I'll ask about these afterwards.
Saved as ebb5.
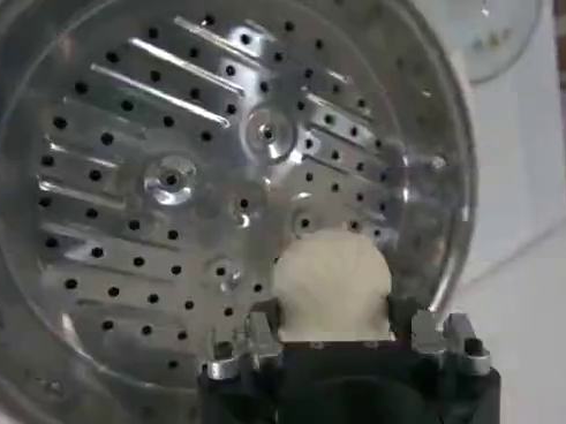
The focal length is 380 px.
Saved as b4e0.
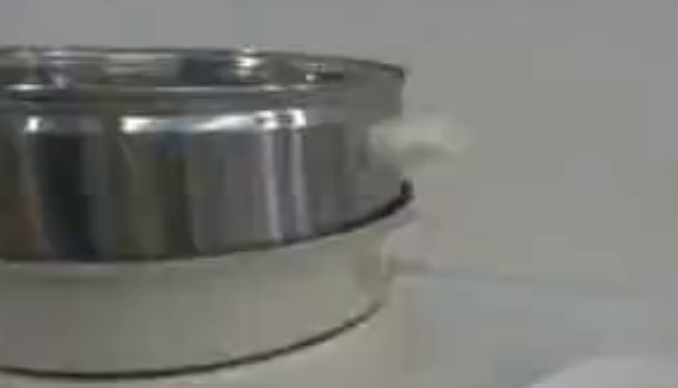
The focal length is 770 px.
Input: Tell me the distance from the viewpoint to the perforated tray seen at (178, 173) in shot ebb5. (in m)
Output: Along the camera's viewing axis, the perforated tray seen at (178, 173) in shot ebb5 is 0.250m out.
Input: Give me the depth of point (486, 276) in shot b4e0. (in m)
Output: Measured from the camera, point (486, 276) in shot b4e0 is 0.761m away.
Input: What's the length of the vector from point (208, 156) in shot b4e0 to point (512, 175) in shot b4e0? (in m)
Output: Going straight from point (208, 156) in shot b4e0 to point (512, 175) in shot b4e0 covers 0.438m.
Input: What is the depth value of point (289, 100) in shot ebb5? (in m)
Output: In camera coordinates, point (289, 100) in shot ebb5 has a depth of 0.270m.
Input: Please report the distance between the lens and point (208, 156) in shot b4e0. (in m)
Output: The distance from the camera to point (208, 156) in shot b4e0 comes out to 0.355m.
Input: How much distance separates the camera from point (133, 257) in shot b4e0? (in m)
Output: The depth of point (133, 257) in shot b4e0 is 0.359m.
